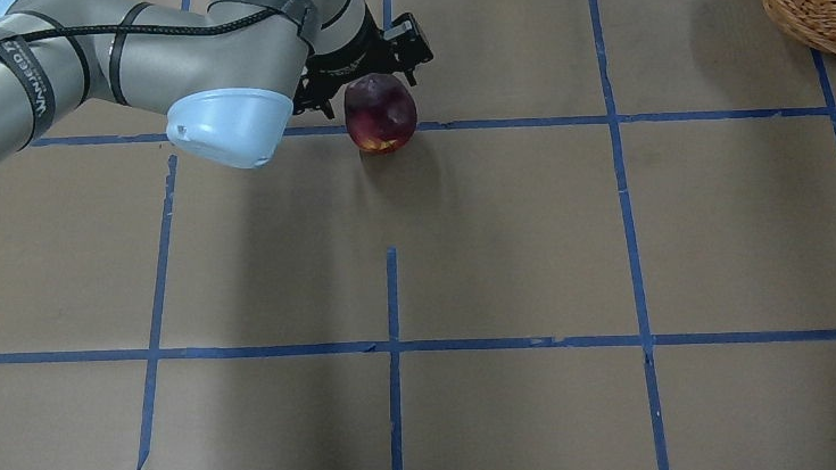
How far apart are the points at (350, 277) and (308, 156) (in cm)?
14.3
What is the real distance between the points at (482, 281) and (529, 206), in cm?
9.6
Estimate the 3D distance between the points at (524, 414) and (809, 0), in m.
0.56
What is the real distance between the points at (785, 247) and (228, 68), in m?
0.61
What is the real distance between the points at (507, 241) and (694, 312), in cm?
19.2
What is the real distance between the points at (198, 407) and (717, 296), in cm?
52.3
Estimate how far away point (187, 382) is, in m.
0.78
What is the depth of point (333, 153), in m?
0.87
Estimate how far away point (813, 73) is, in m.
0.88
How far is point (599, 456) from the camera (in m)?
0.74
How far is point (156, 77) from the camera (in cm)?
53.1
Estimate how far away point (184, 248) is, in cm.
83.8
